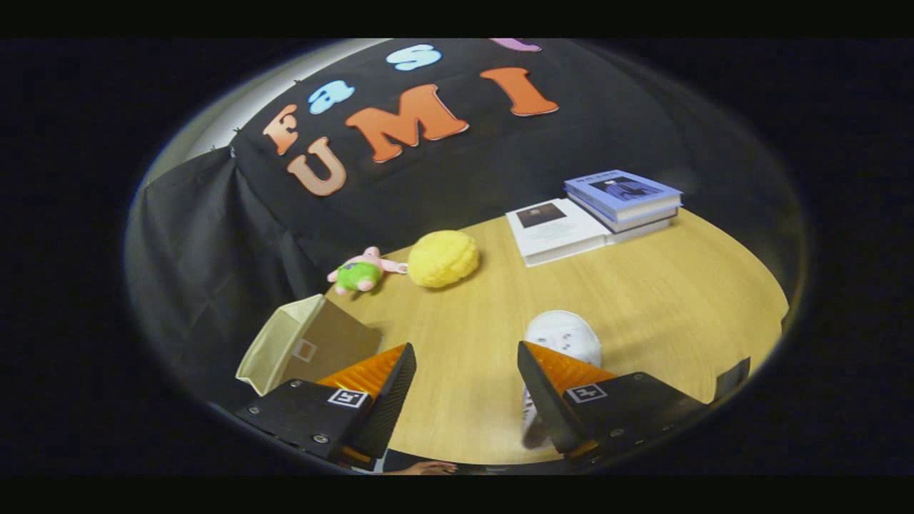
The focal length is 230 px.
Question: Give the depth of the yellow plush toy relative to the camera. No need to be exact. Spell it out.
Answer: Three hundred ninety millimetres

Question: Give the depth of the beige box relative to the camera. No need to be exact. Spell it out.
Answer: Two hundred fifty-one millimetres

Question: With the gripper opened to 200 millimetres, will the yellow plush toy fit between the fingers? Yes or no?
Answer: Yes

